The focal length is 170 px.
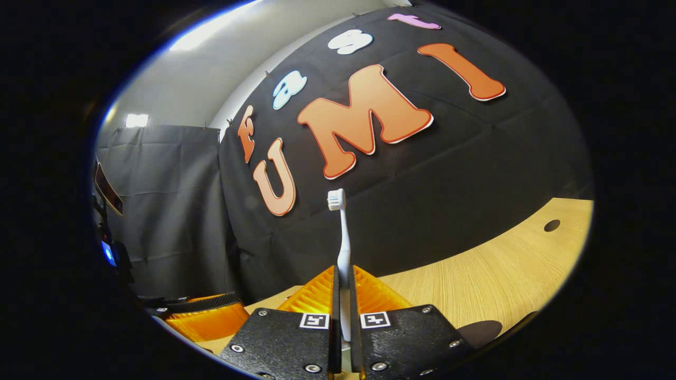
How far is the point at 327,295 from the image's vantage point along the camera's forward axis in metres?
0.094

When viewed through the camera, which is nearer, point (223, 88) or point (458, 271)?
point (458, 271)

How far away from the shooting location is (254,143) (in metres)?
0.753

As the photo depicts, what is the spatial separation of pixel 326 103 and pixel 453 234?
0.572 meters

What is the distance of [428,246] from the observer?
38.8 centimetres

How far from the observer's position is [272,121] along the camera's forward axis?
64.6cm

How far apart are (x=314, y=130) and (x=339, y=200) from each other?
42.8cm

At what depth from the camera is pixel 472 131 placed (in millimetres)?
286

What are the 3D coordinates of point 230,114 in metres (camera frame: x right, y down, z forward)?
(-1.000, -0.828, 1.122)

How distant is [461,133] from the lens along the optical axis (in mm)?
303

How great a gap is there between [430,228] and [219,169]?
121.9cm

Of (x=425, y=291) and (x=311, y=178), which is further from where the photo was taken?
(x=311, y=178)

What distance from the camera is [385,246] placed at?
17.76 inches

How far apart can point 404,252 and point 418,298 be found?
7.31 inches

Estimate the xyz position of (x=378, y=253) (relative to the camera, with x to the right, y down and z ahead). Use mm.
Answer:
(113, 196, 464)

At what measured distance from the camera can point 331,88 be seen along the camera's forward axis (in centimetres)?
45.9

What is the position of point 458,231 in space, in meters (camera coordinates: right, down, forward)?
(0.299, 0.107, 0.343)

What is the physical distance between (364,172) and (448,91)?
1.168 feet

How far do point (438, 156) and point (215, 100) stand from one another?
80.87 inches

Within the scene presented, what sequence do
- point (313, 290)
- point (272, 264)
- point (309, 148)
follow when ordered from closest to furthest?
point (313, 290) → point (309, 148) → point (272, 264)

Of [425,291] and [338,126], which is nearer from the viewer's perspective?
[425,291]

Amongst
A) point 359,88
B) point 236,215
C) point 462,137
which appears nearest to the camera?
point 462,137

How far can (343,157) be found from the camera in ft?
1.572
